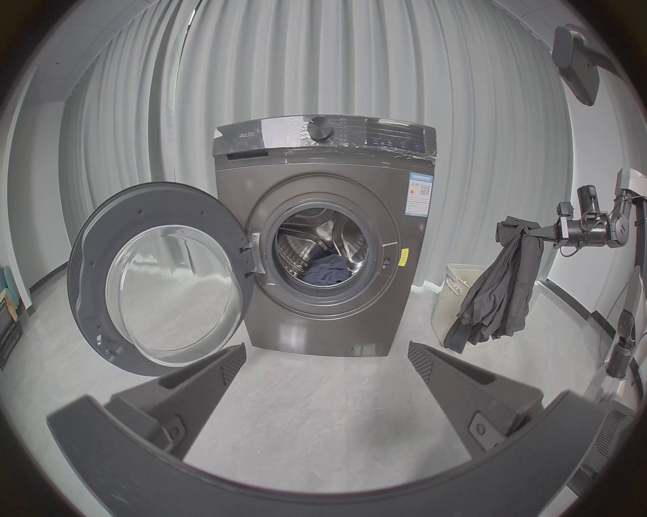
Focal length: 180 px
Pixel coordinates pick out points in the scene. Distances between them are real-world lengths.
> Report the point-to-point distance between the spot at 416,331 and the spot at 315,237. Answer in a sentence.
From the spot at 416,331 to the spot at 315,237 it is 70.5 centimetres.
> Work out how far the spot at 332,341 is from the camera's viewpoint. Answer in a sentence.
In camera coordinates, the spot at 332,341 has a depth of 62.9 centimetres.
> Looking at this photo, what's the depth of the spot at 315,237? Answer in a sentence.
The estimated depth of the spot at 315,237 from the camera is 78.5 centimetres.
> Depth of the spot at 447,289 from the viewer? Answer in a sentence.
The spot at 447,289 has a depth from the camera of 70.9 centimetres.
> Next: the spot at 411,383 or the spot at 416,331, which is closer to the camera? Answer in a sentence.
Checking the spot at 411,383 against the spot at 416,331, the one with less depth is the spot at 411,383.
